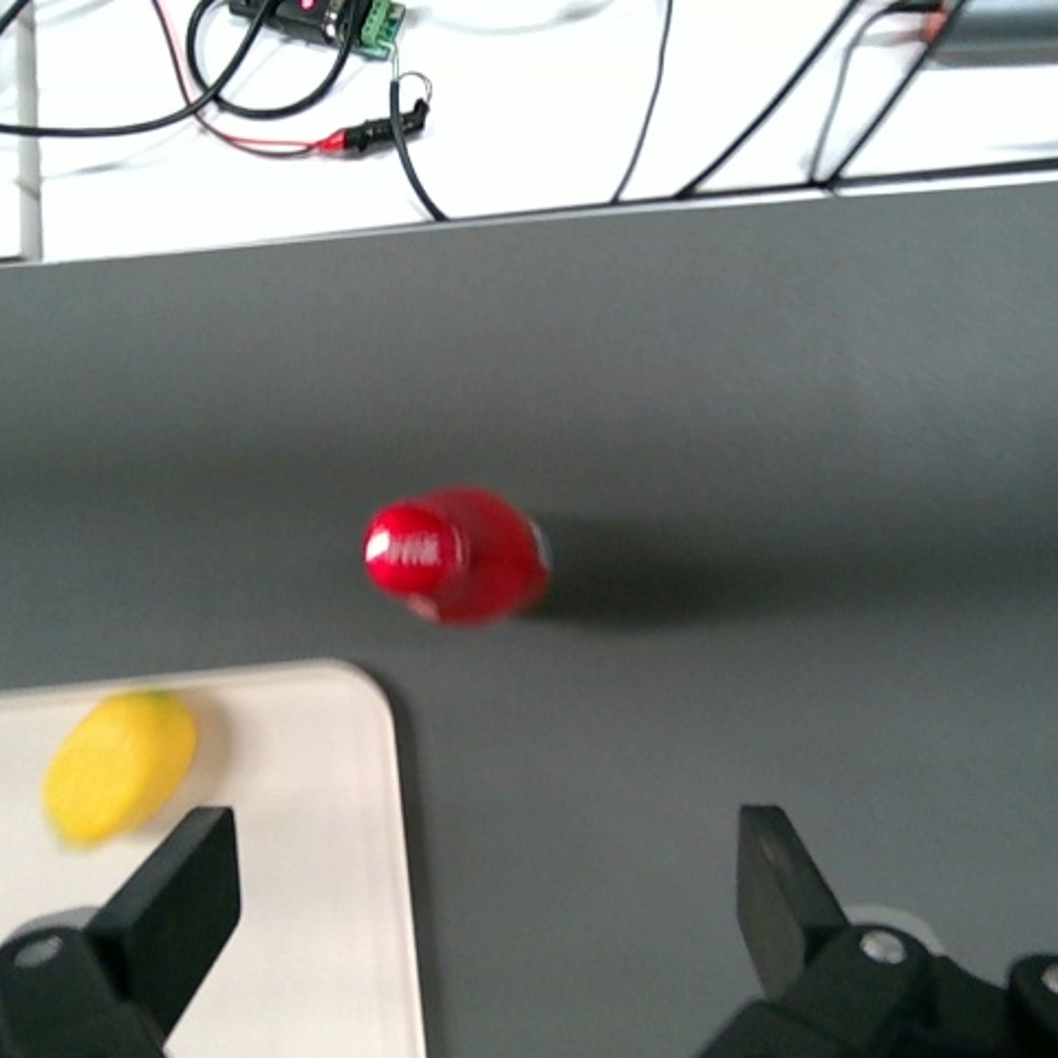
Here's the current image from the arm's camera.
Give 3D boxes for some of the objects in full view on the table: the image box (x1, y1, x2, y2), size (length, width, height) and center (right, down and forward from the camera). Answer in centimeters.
red bottle: [364, 487, 549, 624]; [4.3, 4.3, 17.4]; [-1.5, 1.3, 33.1] cm

